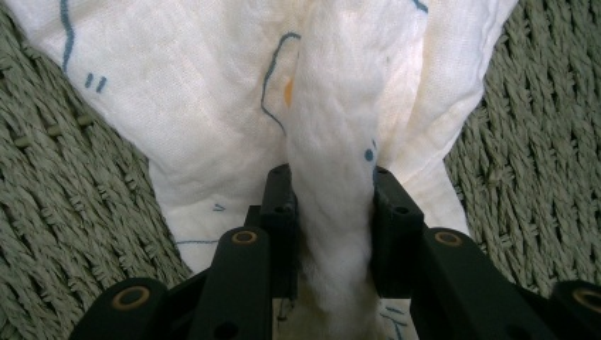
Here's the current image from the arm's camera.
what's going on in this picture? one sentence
a black gripper is holding a bunched-up fold of white cloth with blue line drawings on it, over a woven grey-green surface.
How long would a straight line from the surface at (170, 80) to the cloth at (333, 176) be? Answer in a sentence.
The surface at (170, 80) and the cloth at (333, 176) sit about 5.2 centimeters from each other.
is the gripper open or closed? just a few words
partly closed, gripping fabric
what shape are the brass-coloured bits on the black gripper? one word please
round
